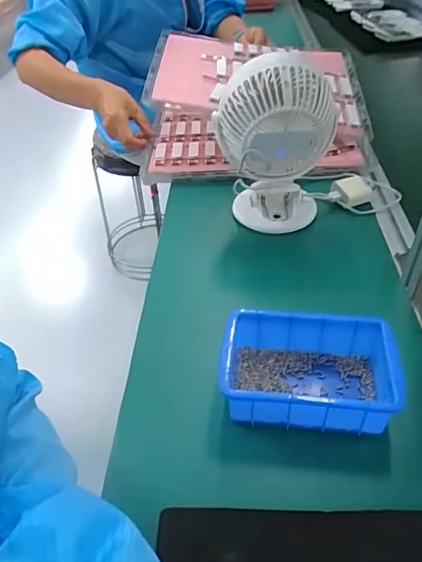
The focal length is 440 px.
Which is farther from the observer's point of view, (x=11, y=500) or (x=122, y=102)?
(x=122, y=102)

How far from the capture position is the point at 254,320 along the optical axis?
1.384 ft

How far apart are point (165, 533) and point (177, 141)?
2.057 ft

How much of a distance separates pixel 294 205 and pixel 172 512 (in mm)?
425

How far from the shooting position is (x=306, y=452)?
1.236ft

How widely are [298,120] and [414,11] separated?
3.592ft

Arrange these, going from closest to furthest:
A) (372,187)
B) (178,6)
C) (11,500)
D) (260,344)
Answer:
1. (11,500)
2. (260,344)
3. (372,187)
4. (178,6)

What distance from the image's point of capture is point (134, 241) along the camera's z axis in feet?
6.68

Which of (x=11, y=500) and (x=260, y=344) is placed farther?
(x=260, y=344)

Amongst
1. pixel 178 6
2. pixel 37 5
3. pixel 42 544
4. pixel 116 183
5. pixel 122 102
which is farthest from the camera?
pixel 116 183

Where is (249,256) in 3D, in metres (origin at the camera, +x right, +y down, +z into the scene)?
(0.051, -0.033, 0.594)

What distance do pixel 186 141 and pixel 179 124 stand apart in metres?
0.07

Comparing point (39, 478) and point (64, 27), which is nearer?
point (39, 478)

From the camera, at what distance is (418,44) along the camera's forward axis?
1.17 metres

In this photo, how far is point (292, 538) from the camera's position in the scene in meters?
0.31

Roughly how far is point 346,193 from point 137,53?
0.67m

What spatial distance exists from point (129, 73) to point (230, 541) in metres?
1.07

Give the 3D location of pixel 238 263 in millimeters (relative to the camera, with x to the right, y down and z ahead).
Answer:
(37, -24, 602)

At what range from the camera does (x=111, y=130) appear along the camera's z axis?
77.9cm

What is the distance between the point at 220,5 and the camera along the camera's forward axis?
1080 millimetres

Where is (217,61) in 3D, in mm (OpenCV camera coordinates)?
(12, -407, 822)

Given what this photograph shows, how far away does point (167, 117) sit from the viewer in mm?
815

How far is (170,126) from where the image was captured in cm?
84.5
